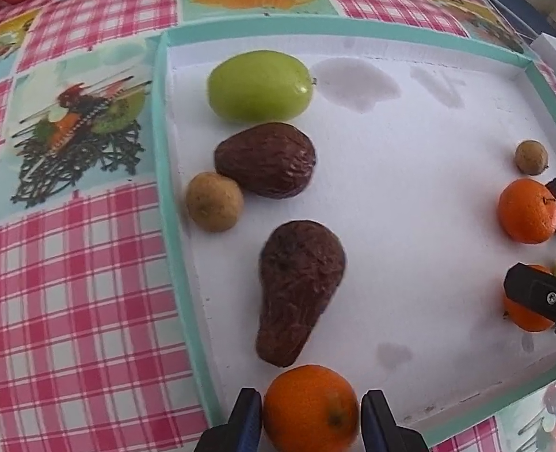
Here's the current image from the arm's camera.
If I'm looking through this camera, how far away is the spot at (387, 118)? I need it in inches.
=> The spot at (387, 118) sits about 7.9 inches away.
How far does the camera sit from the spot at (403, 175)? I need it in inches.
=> About 7.2 inches.
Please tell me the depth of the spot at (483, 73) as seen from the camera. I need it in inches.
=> The camera is 9.6 inches from the spot at (483, 73).
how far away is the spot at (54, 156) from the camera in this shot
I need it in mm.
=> 168 millimetres or so.
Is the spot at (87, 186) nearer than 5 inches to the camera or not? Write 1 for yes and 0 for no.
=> 0
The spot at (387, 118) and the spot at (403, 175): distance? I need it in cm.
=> 4.1 centimetres or so.
